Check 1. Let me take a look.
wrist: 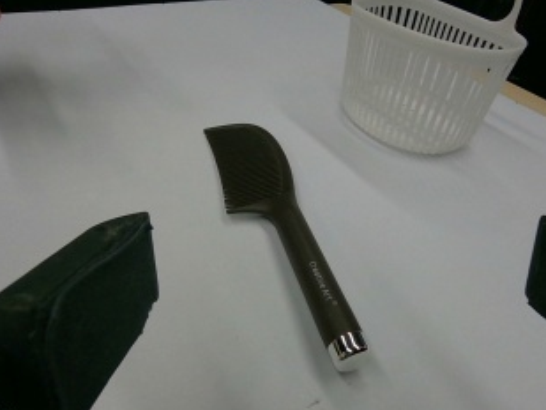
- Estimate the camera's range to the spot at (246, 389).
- 0.173 m
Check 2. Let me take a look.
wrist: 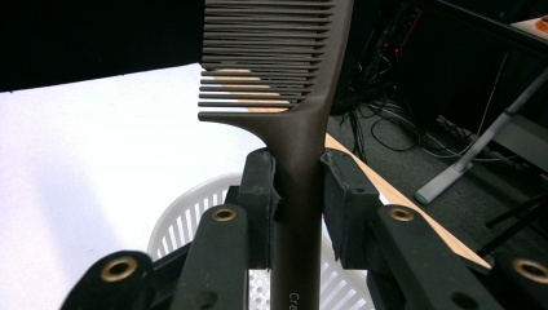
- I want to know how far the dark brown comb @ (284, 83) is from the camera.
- 0.095 m
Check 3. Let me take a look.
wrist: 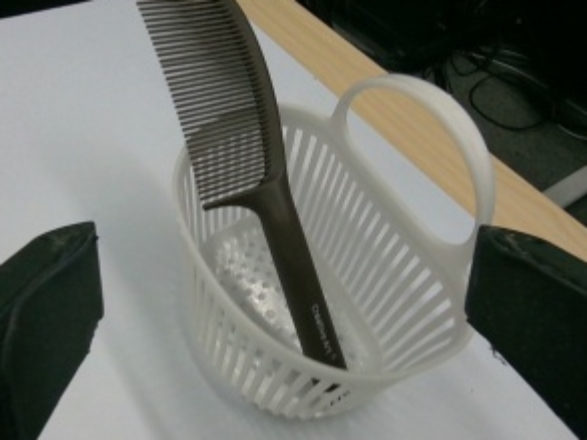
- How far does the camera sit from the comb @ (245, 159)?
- 0.177 m
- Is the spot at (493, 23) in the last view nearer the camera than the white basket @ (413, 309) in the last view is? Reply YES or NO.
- NO
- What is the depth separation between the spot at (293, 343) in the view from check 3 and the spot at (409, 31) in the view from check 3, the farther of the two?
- 1.299 m
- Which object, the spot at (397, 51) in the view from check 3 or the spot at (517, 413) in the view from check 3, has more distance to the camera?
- the spot at (397, 51) in the view from check 3
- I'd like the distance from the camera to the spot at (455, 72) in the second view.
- 1.286 m
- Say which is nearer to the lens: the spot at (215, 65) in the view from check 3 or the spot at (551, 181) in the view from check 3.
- the spot at (215, 65) in the view from check 3
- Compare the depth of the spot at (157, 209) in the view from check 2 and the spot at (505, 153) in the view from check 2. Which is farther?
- the spot at (505, 153) in the view from check 2
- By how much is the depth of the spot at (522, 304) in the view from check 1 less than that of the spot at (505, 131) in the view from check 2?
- 1.011 m
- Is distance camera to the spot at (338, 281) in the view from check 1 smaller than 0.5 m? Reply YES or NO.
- YES
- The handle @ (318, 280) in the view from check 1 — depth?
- 0.193 m
